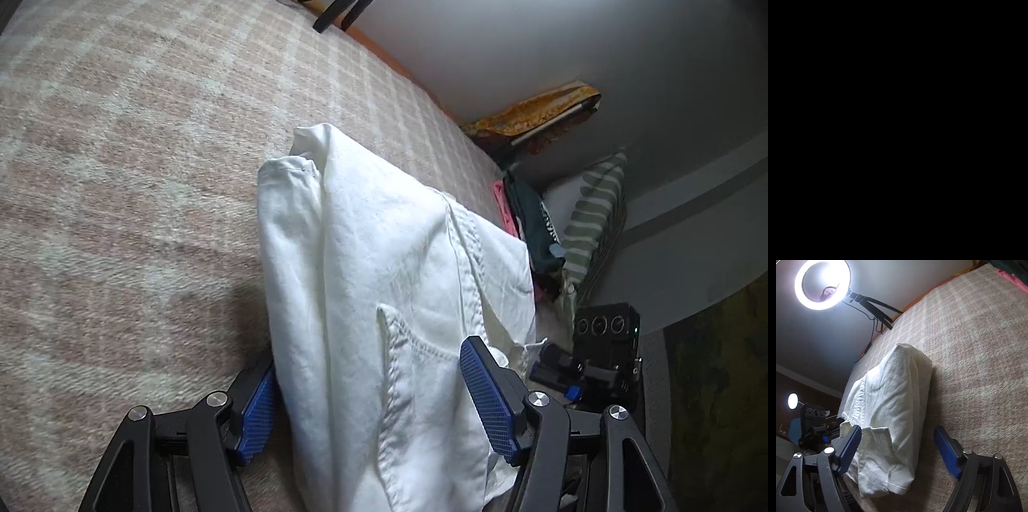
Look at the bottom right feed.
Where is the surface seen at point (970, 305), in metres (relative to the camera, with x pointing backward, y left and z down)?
(-0.145, -0.117, -0.138)

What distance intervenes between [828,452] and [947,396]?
12.7cm

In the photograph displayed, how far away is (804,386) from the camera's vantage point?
129.3cm

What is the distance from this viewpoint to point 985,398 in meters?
0.09

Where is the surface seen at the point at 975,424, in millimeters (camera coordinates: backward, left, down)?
(-91, -67, 34)

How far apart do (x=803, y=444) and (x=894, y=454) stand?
0.846 ft

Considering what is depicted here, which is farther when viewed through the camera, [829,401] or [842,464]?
[829,401]

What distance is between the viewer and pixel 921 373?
0.14 metres

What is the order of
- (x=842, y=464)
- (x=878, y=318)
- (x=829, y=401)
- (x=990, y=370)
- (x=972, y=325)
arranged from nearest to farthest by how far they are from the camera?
(x=842, y=464) < (x=990, y=370) < (x=972, y=325) < (x=878, y=318) < (x=829, y=401)

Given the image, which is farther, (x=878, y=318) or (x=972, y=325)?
(x=878, y=318)

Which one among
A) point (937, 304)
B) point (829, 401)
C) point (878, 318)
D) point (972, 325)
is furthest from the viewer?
point (829, 401)

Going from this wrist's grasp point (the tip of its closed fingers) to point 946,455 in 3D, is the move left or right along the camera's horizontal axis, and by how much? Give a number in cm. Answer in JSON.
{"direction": "right", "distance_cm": 3.9}

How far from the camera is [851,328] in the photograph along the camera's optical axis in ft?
1.75

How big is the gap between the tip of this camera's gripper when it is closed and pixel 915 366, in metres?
0.07

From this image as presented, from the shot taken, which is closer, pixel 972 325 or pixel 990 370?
pixel 990 370

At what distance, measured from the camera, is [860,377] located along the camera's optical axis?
1.556ft

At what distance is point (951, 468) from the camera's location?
0.215 feet

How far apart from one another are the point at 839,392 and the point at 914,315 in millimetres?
1747

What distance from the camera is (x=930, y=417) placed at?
0.449 ft

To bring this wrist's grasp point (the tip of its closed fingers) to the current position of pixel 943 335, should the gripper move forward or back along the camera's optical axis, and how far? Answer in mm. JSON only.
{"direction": "forward", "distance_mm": 47}

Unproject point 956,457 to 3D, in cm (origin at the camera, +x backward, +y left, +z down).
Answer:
(-6.3, -3.6, 4.7)

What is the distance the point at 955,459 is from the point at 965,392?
0.233ft

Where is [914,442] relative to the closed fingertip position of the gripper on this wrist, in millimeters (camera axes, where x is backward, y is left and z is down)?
(19, -16, 11)

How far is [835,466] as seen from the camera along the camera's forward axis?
5.7cm

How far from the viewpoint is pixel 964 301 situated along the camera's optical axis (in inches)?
6.24

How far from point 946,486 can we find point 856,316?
2.035 feet

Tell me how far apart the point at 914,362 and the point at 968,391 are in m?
0.07
